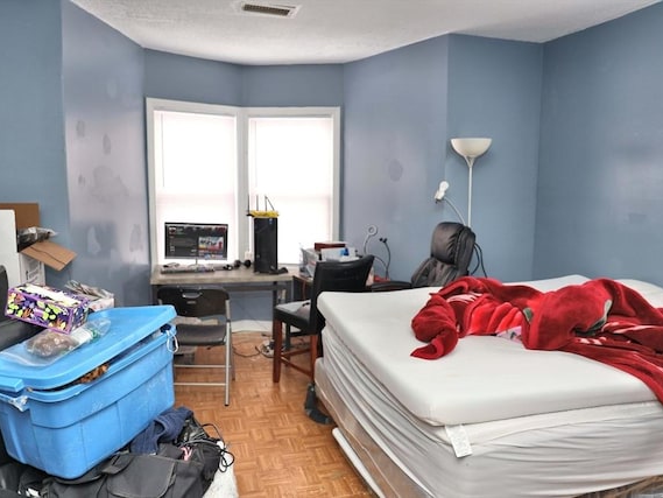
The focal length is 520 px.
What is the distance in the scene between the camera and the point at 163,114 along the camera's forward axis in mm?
4523

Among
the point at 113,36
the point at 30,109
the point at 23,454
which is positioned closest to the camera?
the point at 23,454

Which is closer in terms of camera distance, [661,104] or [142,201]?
[661,104]

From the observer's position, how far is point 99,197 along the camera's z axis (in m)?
3.60

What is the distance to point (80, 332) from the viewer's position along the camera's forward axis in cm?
146

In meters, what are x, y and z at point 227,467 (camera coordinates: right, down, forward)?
(-0.32, 0.67, 1.57)

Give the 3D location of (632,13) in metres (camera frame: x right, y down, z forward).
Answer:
(1.93, -1.51, 3.38)

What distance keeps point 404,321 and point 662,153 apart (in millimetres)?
2043

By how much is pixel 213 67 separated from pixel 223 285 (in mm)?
1993

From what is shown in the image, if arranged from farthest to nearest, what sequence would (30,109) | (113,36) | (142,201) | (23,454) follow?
(142,201)
(113,36)
(30,109)
(23,454)

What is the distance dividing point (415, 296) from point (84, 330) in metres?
1.96

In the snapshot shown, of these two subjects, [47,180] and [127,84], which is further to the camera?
[127,84]

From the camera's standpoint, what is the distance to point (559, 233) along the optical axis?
13.3 feet

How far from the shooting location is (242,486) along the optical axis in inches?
96.4

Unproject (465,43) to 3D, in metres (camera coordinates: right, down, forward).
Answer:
(1.01, -1.55, 3.95)

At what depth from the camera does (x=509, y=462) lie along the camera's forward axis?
1690 millimetres

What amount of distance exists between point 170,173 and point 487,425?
374 centimetres

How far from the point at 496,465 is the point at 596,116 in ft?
9.54

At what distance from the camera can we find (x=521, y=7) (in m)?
3.29

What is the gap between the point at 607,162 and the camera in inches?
142

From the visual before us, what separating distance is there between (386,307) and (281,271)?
177 cm

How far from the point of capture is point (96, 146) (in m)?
3.53

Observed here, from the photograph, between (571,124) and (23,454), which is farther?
(571,124)
